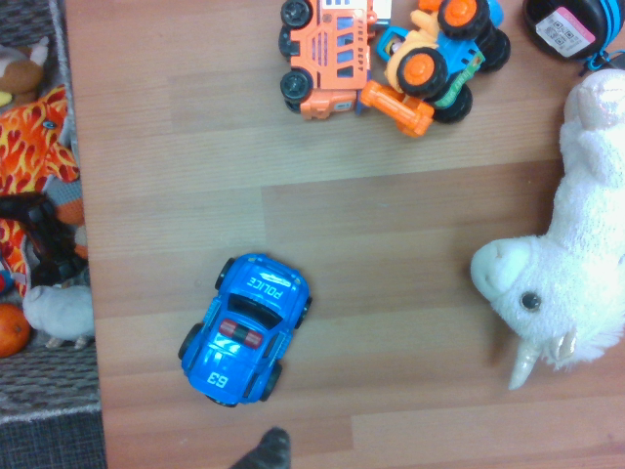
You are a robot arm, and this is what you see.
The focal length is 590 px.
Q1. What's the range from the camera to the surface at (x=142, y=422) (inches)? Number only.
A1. 17.3

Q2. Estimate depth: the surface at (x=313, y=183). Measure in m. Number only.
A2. 0.439

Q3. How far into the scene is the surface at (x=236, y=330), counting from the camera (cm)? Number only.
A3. 38.4

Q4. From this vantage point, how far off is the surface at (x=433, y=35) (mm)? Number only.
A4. 389

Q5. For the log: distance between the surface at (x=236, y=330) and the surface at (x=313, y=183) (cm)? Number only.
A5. 12.5

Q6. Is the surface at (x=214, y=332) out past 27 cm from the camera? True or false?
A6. True

